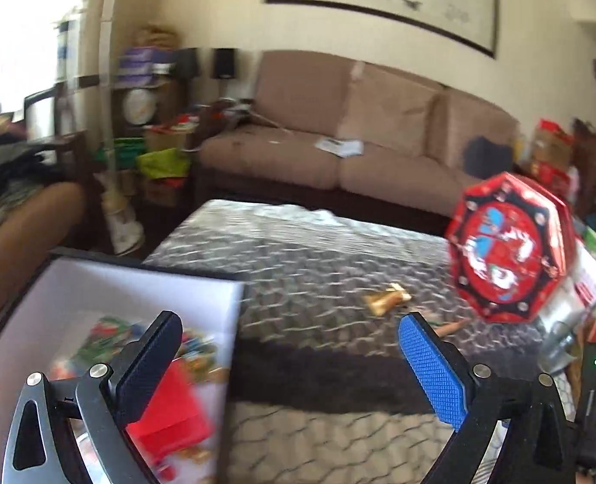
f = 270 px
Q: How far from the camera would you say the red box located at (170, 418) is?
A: 176 millimetres.
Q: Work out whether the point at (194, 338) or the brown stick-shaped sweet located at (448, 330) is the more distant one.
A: The brown stick-shaped sweet located at (448, 330).
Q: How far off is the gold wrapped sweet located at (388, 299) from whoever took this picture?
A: 418 millimetres.
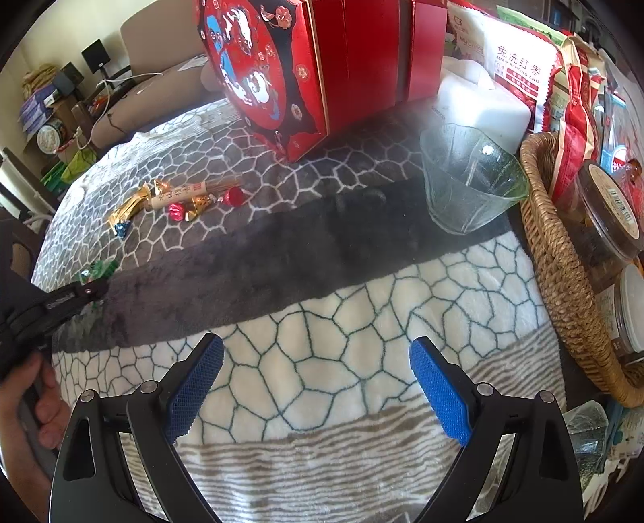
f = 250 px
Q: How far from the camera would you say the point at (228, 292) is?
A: 202 millimetres.
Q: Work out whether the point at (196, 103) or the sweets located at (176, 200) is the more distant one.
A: The point at (196, 103).
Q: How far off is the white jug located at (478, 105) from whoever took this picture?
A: 165 millimetres.
